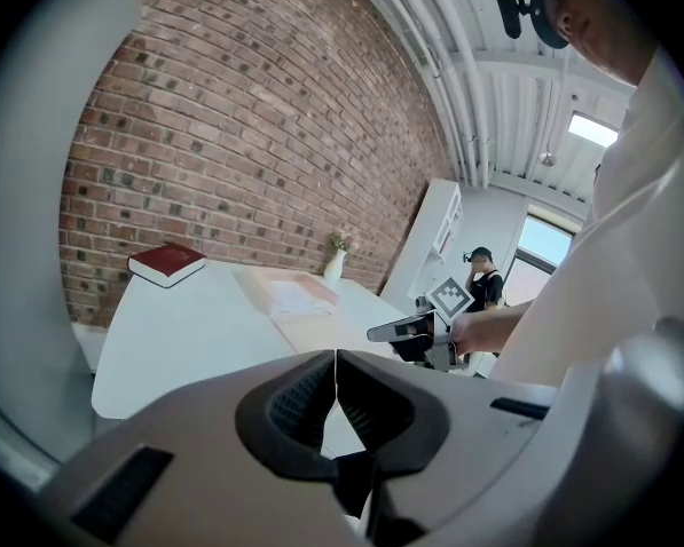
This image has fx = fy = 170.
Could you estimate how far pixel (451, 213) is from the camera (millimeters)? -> 1642
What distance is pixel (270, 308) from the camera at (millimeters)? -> 508
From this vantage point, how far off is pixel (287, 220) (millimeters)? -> 837
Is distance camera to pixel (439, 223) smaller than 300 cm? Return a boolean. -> True
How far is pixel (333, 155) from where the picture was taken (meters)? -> 0.833
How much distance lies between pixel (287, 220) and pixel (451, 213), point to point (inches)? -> 67.9
